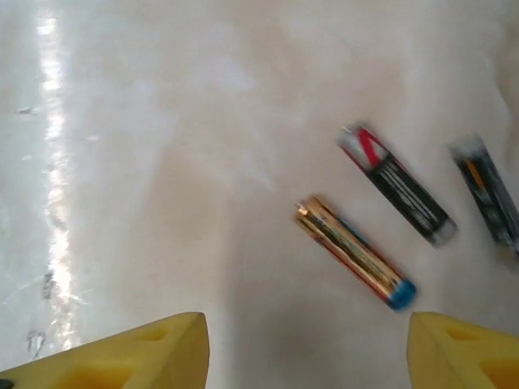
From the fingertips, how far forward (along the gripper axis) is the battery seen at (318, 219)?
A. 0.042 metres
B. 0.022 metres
A
